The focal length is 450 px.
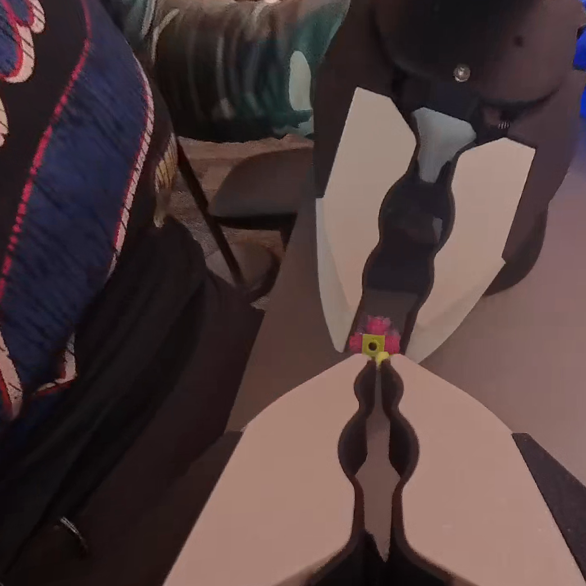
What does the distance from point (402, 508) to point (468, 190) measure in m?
0.127

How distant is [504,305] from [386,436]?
9.4cm

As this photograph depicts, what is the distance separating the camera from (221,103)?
36.2 cm

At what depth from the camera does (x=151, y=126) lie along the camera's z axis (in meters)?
0.258

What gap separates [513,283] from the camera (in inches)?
8.81

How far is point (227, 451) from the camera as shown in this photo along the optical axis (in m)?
0.090

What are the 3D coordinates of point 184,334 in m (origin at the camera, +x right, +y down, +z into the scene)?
(-0.053, 0.025, 0.252)

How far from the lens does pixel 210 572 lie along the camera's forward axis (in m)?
0.064

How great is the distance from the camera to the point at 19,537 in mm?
186

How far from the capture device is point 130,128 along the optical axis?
0.243 metres

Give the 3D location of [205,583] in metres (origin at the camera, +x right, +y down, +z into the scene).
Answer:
(-0.013, 0.043, 0.062)

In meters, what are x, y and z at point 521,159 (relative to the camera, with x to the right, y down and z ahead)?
(0.083, -0.047, 0.163)

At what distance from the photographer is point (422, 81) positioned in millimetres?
174

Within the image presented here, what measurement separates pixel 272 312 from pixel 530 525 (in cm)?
19.8

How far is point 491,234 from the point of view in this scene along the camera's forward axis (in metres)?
0.161
